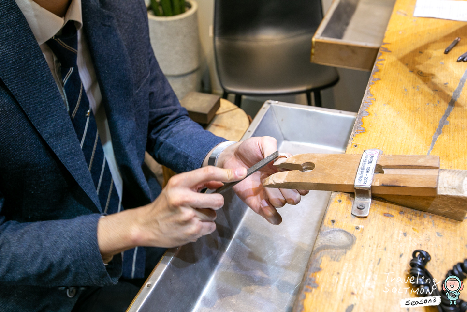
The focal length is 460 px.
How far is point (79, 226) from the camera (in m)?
0.696
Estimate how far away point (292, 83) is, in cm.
143.2
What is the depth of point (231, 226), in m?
0.824
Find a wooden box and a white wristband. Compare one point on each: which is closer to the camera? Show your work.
Wooden box: pixel (201, 106), depth ~ 120.1 cm
White wristband: pixel (218, 152), depth ~ 83.0 cm
Comparison: 83.0 < 120.1
Answer: white wristband
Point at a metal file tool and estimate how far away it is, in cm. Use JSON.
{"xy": [248, 173], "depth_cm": 66.5}
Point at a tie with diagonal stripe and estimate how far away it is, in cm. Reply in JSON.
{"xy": [91, 137], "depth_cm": 81.6}
